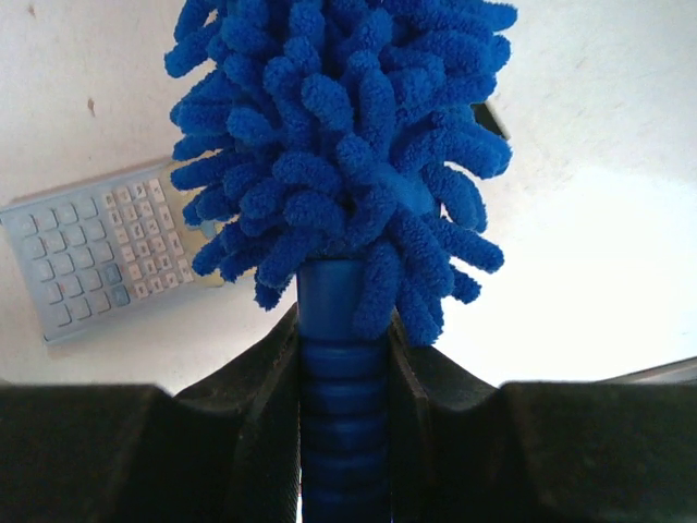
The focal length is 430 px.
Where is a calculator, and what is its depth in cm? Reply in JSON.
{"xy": [105, 245], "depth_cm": 23.7}
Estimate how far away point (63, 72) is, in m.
0.250
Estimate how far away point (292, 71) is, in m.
0.095
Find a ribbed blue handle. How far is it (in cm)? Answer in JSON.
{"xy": [344, 463], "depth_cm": 10.4}
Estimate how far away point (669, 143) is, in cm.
33.8
